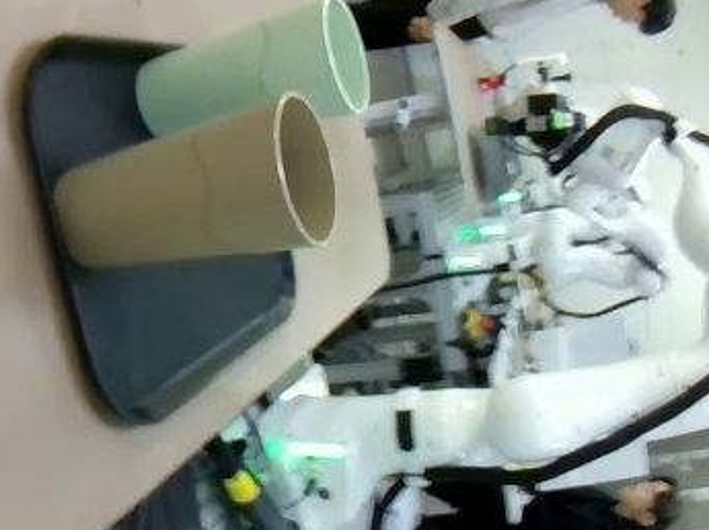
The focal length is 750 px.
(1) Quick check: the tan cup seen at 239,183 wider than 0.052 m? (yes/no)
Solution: yes
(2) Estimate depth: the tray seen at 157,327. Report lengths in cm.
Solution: 53 cm
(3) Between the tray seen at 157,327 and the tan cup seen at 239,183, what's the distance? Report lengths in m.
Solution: 0.18 m
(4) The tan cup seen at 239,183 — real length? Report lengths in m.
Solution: 0.17 m
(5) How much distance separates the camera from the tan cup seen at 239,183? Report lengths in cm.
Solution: 38 cm
